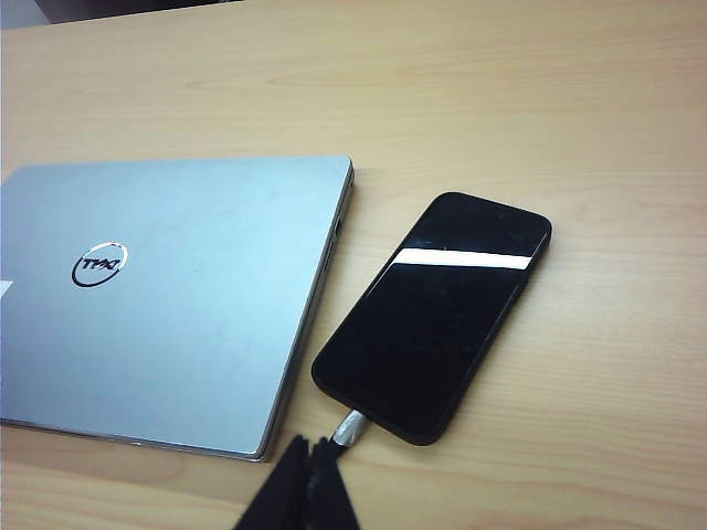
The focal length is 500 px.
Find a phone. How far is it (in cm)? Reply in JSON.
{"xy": [401, 359], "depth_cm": 27.1}
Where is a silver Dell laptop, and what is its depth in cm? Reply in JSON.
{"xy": [160, 295], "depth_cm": 32.4}
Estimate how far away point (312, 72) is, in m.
0.52
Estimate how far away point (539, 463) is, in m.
0.23
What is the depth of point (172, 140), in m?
0.49
